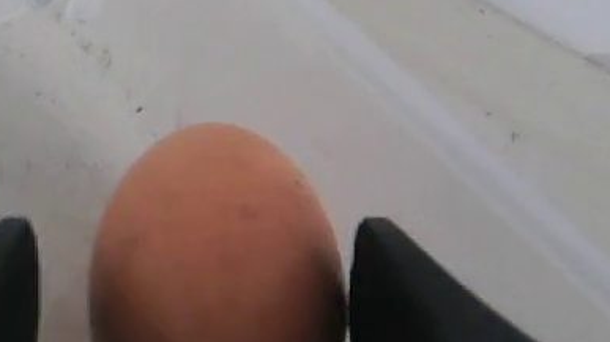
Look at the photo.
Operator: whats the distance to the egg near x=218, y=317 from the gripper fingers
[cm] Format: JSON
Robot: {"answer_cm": 1.0}
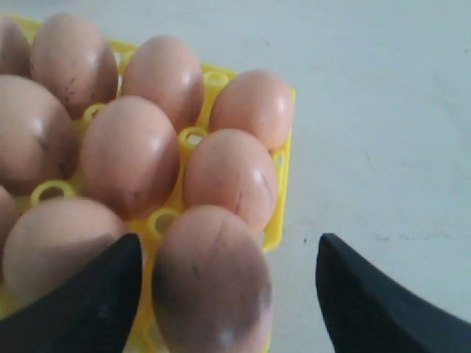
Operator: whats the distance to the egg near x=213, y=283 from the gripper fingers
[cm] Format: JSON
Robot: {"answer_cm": 1.5}
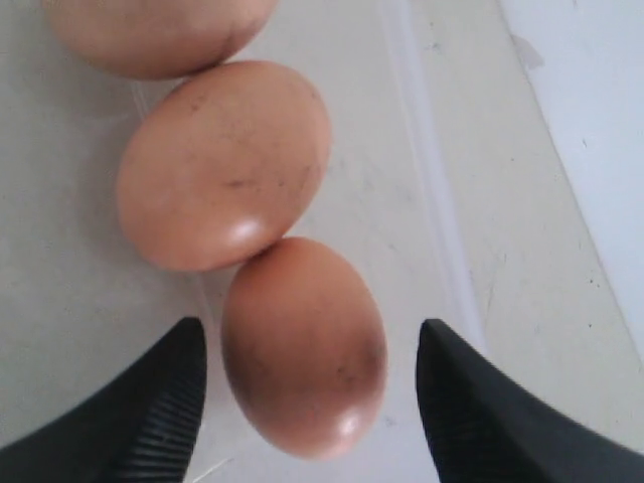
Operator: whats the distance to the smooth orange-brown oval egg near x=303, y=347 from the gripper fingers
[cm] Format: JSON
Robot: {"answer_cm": 1.4}
